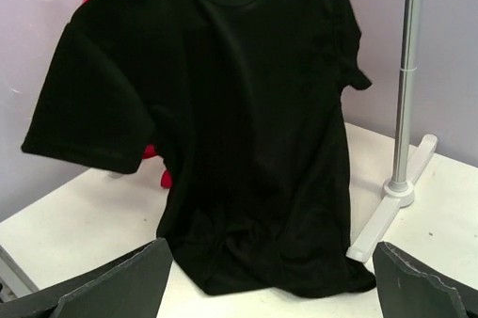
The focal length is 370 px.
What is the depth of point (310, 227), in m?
0.618
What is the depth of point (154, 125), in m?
0.457
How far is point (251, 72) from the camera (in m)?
0.481
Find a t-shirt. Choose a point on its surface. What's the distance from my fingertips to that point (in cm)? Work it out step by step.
Where the fingertips would meet: at (270, 250), depth ~ 14.9 cm
T-shirt: at (224, 76), depth ~ 47.1 cm
Ahead = object depth - fingertip depth = 47.1 - 14.9 = 32.2 cm
Right of the fingertips ~ -7.3 cm
Down from the fingertips ~ -18.7 cm
Straight-line distance = sqrt(ahead**2 + right**2 + down**2) = sqrt(32.2**2 + (-7.3)**2 + (-18.7)**2) = 37.9 cm
